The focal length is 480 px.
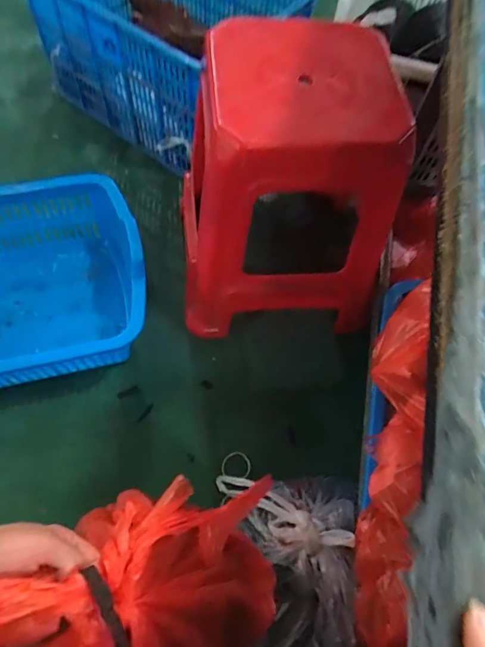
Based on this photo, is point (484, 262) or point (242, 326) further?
point (242, 326)

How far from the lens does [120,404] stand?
3.151 ft

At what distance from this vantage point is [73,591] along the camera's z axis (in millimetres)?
349

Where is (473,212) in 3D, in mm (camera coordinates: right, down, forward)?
(125, -60, 258)

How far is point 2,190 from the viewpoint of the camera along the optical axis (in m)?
0.962

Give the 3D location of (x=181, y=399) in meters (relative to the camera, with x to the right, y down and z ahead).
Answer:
(-0.126, 0.156, 0.984)

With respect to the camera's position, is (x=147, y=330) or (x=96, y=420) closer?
(x=96, y=420)

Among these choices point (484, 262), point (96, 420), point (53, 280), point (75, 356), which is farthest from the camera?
point (53, 280)

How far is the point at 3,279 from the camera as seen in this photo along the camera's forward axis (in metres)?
1.051

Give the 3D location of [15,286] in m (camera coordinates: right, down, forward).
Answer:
(-0.499, -0.080, 1.050)

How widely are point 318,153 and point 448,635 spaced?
2.084ft

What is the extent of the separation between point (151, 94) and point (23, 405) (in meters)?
0.788

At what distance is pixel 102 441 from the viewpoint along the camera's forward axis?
932mm

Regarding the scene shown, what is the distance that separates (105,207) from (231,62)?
0.429 meters

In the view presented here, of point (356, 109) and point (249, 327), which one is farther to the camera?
point (249, 327)

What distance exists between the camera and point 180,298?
42.93 inches

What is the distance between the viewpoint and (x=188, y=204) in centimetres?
103.8

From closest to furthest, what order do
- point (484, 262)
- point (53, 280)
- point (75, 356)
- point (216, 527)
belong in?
point (484, 262) → point (216, 527) → point (75, 356) → point (53, 280)

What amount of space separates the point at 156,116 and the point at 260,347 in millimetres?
651

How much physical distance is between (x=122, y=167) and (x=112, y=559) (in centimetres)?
108.3

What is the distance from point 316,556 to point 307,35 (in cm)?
86.2

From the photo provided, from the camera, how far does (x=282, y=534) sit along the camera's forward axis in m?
0.767

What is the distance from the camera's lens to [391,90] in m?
0.763
